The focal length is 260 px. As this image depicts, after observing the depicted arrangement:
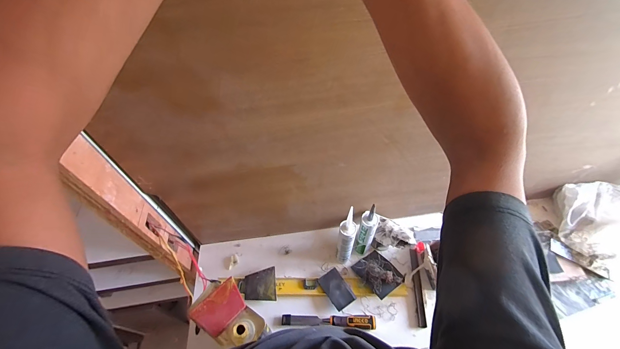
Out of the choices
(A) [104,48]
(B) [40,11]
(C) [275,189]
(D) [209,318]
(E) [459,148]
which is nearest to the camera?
(B) [40,11]

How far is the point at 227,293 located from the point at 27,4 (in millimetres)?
578

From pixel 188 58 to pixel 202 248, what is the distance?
0.68 meters

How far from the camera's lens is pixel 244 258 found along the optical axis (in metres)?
0.90

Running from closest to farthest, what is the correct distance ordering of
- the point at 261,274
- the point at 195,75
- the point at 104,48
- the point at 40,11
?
the point at 40,11
the point at 104,48
the point at 195,75
the point at 261,274

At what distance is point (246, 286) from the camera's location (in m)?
0.82

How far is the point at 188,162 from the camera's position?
0.62 meters

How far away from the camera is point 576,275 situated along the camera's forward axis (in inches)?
31.60

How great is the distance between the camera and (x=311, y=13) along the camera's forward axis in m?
0.40

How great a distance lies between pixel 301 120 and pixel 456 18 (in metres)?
0.38

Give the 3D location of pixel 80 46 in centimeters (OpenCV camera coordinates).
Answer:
(-16.0, -9.0, 18.4)

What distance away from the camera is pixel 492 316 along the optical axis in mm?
187

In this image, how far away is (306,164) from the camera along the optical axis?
666 mm

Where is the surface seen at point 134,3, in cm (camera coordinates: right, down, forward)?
(-12.9, -12.6, 19.4)

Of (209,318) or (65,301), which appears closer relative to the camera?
(65,301)

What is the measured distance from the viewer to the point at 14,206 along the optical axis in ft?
0.61

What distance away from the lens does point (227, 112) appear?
20.54 inches

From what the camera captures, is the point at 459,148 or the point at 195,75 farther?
the point at 195,75

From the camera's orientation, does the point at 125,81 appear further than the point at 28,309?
Yes

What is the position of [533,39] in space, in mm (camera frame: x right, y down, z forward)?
(408, -247, 482)

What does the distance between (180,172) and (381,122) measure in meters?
0.49

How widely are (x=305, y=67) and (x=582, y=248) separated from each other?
1.05 meters

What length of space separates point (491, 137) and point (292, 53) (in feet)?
1.09
